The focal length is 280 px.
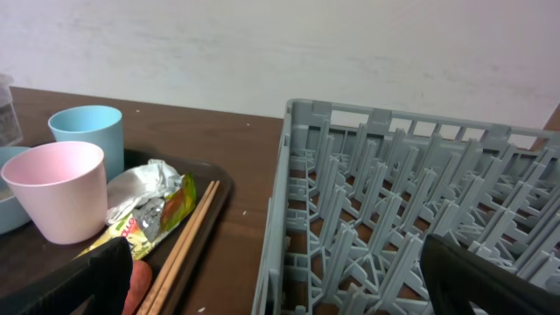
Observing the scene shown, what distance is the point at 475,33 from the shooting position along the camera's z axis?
1.682 feet

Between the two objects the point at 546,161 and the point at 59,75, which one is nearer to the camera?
the point at 546,161

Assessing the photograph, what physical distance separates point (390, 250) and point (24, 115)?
64.1 centimetres

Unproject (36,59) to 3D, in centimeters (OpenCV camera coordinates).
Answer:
(-49.9, -20.1, 58.2)

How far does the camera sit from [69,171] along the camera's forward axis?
29.3 centimetres

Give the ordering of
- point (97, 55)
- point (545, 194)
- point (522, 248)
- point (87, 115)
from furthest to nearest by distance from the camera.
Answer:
point (97, 55) > point (545, 194) > point (87, 115) > point (522, 248)

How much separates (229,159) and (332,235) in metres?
0.221

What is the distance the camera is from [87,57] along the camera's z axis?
0.573m

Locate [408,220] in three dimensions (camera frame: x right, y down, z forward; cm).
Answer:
(15.5, 7.7, 33.5)

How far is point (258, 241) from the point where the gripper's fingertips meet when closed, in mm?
228

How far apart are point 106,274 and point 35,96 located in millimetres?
706

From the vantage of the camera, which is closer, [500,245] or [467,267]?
[467,267]

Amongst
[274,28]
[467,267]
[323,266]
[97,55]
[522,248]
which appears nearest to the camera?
[467,267]

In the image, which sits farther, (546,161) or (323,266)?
(546,161)

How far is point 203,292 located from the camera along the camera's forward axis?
10.10 inches

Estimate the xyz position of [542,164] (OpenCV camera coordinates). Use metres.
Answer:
(0.352, 0.010, 0.373)

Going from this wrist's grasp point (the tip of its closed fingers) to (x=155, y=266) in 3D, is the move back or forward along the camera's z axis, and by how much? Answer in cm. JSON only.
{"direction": "forward", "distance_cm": 17.3}

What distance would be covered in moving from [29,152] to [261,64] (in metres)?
0.398

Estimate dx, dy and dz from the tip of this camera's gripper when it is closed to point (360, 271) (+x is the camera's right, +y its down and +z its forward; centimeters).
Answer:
(7.9, 7.4, 17.1)

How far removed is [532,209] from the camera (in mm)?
380

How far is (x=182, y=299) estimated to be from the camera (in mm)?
249

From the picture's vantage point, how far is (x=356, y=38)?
52.8 cm

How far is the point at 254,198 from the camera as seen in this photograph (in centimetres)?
37.7

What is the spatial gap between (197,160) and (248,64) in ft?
0.791

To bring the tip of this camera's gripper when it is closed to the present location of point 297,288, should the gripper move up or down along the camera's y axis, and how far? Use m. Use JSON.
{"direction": "down", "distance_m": 0.087}

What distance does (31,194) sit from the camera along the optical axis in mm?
236

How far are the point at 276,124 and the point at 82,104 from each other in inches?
15.57
